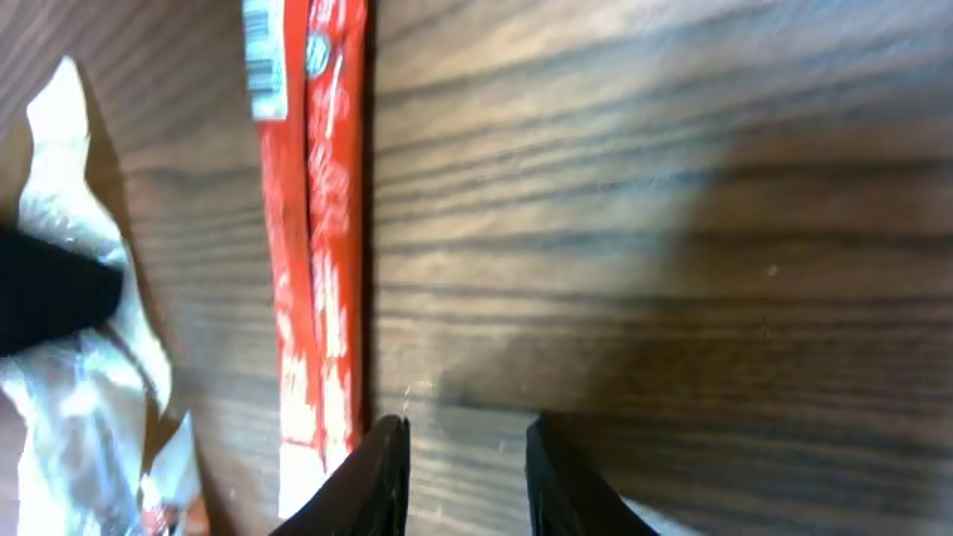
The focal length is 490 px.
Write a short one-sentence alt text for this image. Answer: A slim red packet and a crumpled clear and white wrapper lie on a dark wood-grain surface, with black gripper tips at the bottom edge.
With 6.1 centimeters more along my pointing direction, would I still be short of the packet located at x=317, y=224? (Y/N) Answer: N
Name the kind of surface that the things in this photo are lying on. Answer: A dark wood-grain surface
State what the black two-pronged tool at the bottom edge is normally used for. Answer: Gripping and picking up objects
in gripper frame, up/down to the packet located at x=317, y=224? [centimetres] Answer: Up 3.5 centimeters
